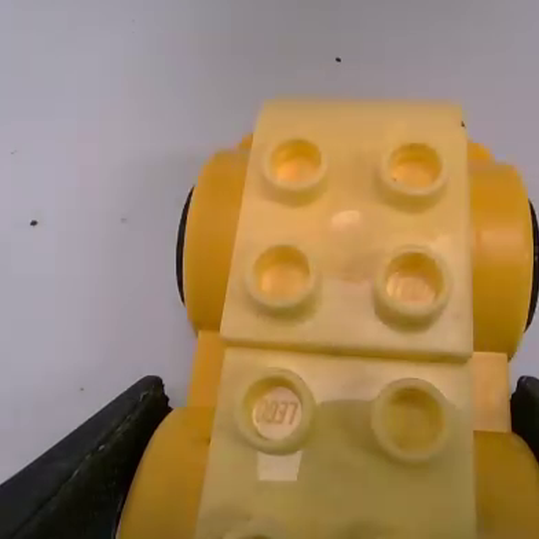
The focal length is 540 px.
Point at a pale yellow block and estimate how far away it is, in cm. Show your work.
Pixel: (351, 260)
Endpoints: (238, 226), (467, 232)
Size in the image = √((467 − 238)² + (232 − 226)²) = 229 px
Physical size ≈ 3.1 cm
Distance = focal length × physical size ÷ size in the image = 540 × 3.1 ÷ 229 = 7.3 cm
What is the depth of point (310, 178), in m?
0.078
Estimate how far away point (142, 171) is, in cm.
12.8
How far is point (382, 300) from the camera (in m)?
0.067
